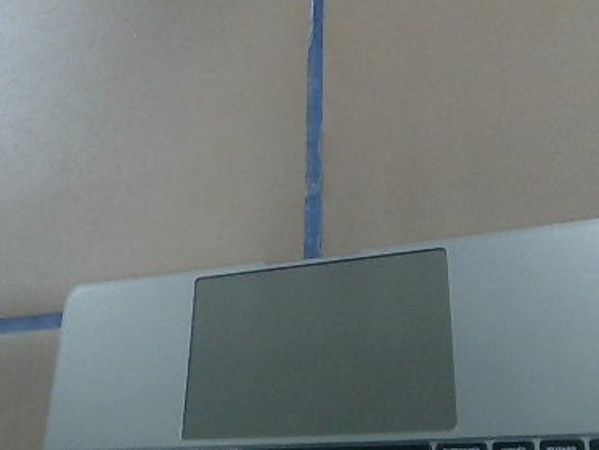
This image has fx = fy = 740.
[request] nearer the camera? the point at (307, 16) or the point at (590, 185)
[reply] the point at (590, 185)
[request] Can you estimate how far the point at (77, 410) is from the point at (590, 185)?
[reply] around 11.2 in
[request] I'd like the distance from the camera to the point at (297, 175).
[reply] around 16.4 in
